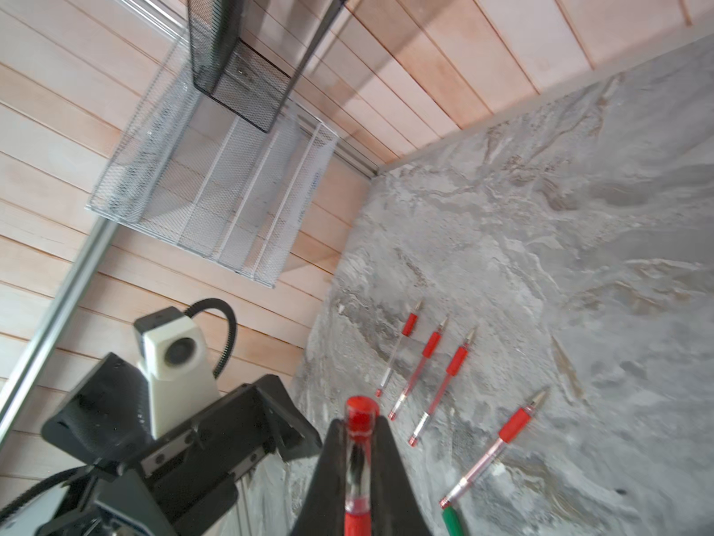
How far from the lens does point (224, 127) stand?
0.592 m

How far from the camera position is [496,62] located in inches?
16.18

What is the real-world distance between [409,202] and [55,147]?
2.076 feet

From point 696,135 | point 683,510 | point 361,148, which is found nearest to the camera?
point 683,510

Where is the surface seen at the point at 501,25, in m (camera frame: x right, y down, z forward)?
(0.182, -0.283, 0.369)

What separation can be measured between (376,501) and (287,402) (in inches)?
7.57

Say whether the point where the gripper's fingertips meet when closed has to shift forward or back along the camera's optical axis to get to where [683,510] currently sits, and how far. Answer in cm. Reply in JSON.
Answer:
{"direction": "forward", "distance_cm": 6.9}

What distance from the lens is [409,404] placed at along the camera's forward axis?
0.360 m

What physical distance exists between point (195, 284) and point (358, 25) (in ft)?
1.795

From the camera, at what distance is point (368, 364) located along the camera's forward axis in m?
0.458

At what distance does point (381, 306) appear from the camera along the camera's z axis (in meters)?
0.491

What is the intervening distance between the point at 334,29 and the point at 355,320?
1.498 feet

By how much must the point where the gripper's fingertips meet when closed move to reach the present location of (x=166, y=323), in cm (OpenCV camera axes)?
(-12.9, -1.5, 10.5)

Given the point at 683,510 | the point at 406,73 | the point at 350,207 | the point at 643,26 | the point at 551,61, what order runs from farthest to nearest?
the point at 350,207, the point at 406,73, the point at 551,61, the point at 643,26, the point at 683,510

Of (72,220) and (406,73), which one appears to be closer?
(406,73)

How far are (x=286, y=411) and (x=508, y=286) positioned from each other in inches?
9.47

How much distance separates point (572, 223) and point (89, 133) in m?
0.763

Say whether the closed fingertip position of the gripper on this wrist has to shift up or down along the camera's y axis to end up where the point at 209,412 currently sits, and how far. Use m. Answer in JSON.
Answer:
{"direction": "down", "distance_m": 0.045}

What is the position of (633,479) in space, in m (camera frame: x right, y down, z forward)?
(0.171, 0.122, 0.184)

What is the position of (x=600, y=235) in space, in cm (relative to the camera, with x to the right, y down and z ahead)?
(20.8, -2.6, 25.2)

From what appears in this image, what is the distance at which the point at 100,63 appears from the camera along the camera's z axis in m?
0.546

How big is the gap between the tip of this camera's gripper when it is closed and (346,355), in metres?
0.440

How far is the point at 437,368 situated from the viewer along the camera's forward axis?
0.347 meters

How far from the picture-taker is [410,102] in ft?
1.785

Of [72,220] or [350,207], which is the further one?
[350,207]

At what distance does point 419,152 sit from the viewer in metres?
0.590
